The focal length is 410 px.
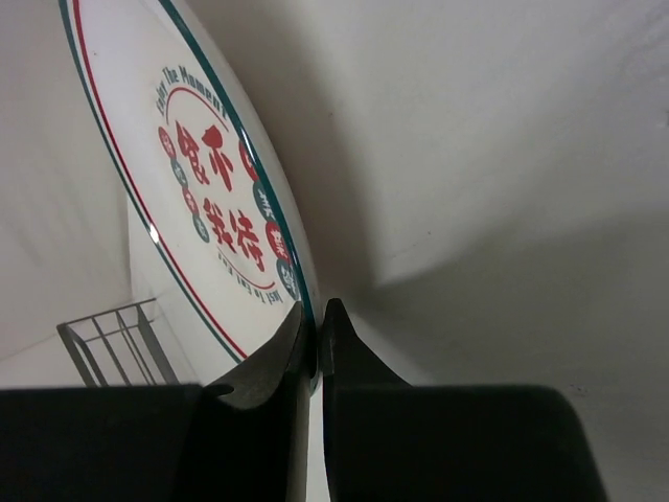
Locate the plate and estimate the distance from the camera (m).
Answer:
(178, 167), 0.211 m

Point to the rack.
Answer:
(105, 340)

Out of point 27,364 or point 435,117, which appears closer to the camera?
point 435,117

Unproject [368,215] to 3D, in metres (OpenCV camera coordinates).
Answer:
(0.010, -0.012, 0.127)

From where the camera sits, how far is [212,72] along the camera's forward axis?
0.112 meters

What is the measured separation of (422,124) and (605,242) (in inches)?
1.83

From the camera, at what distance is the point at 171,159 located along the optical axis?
0.212 meters

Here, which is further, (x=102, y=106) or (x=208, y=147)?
(x=102, y=106)

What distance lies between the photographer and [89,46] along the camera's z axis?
19.2 centimetres

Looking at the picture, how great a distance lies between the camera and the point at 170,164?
21.6cm

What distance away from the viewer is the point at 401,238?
120mm

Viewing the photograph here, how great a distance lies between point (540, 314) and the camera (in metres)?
0.094

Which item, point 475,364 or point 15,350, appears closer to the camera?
point 475,364

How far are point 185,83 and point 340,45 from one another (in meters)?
0.083

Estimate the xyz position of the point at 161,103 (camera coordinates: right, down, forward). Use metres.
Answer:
(-0.080, -0.069, 0.186)

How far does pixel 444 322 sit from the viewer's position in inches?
4.69

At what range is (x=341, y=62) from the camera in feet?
0.361

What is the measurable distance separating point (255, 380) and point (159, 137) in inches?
6.74

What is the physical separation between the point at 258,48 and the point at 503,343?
118mm
